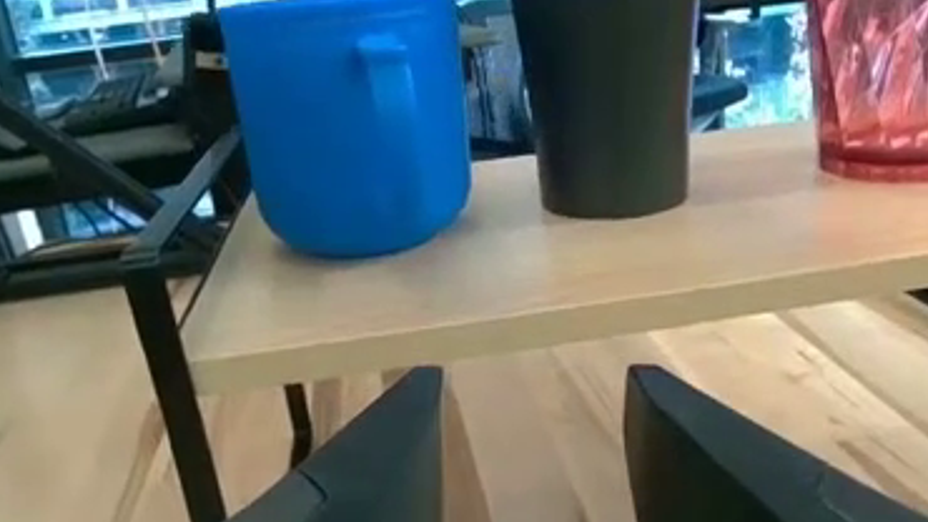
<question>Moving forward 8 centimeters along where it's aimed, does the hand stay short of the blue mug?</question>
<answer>yes</answer>
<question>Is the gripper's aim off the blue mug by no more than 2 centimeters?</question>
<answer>no</answer>
